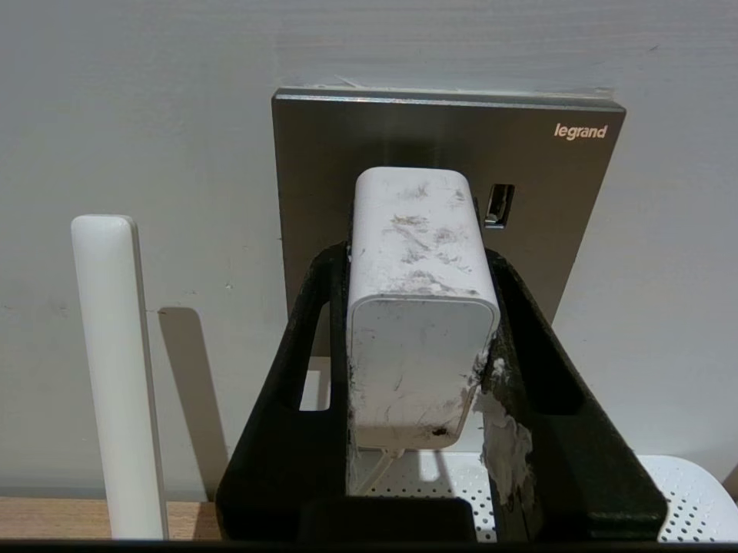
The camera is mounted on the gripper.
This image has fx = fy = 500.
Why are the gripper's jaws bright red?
The gripper's jaws are not red; they are black.
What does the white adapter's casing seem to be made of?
It seems to be made of plastic.
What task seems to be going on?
Plugging in or unplugging an adapter
Would you mind estimating how wide the white adapter at (420, 322) is, in metres?
~0.030 m
What is the longest measurement of the white adapter at (420, 322), in metres?
~0.069 m
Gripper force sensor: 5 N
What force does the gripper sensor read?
The gripper force sensor reads 5 N.
